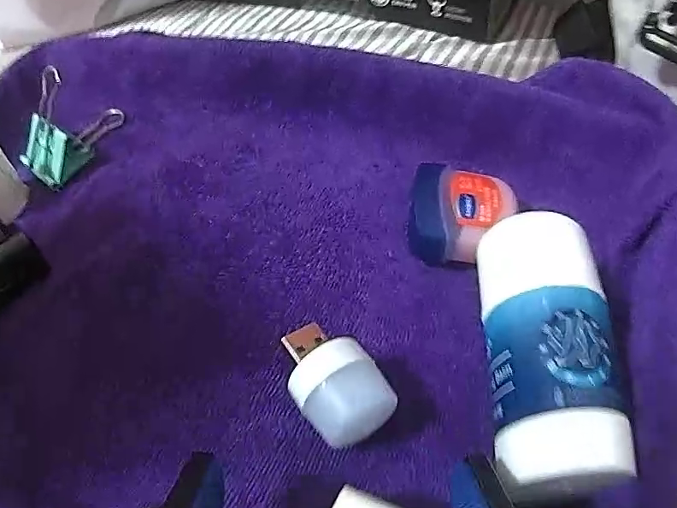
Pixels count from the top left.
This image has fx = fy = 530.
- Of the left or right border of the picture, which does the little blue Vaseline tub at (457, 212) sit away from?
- Left
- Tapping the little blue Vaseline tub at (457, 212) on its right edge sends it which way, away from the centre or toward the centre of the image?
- Toward the centre
